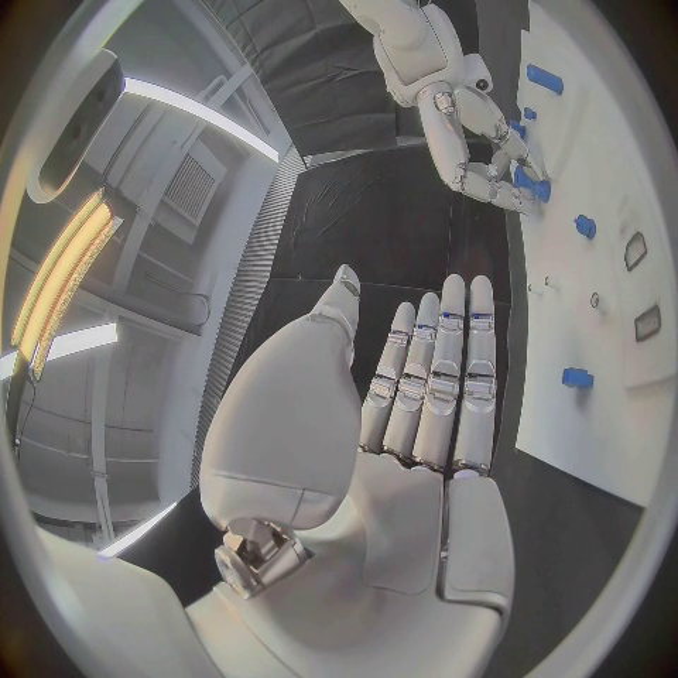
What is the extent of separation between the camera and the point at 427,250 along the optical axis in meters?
0.733

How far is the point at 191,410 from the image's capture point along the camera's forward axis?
147.7 cm

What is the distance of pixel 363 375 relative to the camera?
78.4 centimetres

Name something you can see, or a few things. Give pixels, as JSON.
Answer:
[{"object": "board", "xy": [608, 283]}]

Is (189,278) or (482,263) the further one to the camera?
(189,278)

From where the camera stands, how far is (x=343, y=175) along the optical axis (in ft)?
3.496

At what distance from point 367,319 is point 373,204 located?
0.521 metres

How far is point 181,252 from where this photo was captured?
1.450 meters

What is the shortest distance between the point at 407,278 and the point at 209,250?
1.908m

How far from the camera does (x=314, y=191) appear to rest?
3.828 ft

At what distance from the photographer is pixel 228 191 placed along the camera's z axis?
167.0cm

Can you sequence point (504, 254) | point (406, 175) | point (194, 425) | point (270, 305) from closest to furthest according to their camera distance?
point (504, 254), point (406, 175), point (270, 305), point (194, 425)

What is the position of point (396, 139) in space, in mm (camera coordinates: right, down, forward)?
(333, -1010, 915)

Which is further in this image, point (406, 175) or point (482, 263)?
point (406, 175)

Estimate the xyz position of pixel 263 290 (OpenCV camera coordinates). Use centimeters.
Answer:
(-59.2, -30.4, 133.4)

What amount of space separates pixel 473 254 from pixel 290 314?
945mm

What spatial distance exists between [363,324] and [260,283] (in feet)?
3.125

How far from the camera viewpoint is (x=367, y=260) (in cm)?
87.7
